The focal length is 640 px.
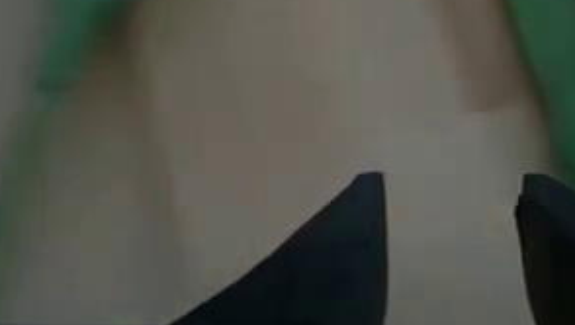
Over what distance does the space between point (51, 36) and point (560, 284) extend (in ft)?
0.390

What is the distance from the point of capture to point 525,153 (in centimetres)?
14.1

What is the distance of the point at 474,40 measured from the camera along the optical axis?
5.94 inches

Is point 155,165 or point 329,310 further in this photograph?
point 155,165

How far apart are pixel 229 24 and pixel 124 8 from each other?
2.5 centimetres

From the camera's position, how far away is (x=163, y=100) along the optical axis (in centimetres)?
14.5

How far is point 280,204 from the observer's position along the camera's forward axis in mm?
137

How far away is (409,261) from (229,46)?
64mm

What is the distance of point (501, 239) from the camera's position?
0.439 ft

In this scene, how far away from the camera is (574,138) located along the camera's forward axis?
0.139 m

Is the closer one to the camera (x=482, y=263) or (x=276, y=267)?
(x=276, y=267)

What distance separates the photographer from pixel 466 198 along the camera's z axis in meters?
0.137

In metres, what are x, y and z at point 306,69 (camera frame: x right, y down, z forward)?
(0.005, -0.022, 0.148)

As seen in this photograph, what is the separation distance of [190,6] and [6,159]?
0.167 ft

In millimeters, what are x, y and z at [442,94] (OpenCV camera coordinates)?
(37, -16, 146)

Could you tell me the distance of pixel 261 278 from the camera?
7.0 cm

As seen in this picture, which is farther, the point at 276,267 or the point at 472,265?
the point at 472,265

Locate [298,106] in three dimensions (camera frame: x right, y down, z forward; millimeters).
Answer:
(3, -13, 145)

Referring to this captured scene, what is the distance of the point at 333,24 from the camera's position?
15.2 centimetres

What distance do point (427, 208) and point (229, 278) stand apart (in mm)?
43
